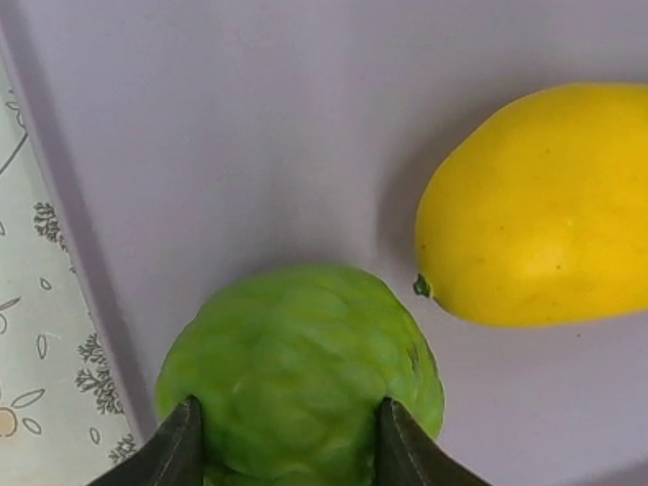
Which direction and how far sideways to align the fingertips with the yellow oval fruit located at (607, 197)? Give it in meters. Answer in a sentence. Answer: Measured left/right from the fingertips, the yellow oval fruit located at (607, 197) sits 0.075 m right.
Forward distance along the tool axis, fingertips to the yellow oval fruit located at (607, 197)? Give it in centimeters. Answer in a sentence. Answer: The along-axis distance from the fingertips to the yellow oval fruit located at (607, 197) works out to 4.5 cm.
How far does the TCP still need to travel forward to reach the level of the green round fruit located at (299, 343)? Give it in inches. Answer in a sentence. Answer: The forward offset of the green round fruit located at (299, 343) from the gripper's fingertips along the gripper's pointing direction is 0.3 in.
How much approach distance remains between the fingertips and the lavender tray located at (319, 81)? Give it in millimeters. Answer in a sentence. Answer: Along the gripper's pointing direction, the lavender tray located at (319, 81) lies ahead of the fingertips by 99 mm.
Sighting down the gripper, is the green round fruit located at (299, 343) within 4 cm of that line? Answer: Yep
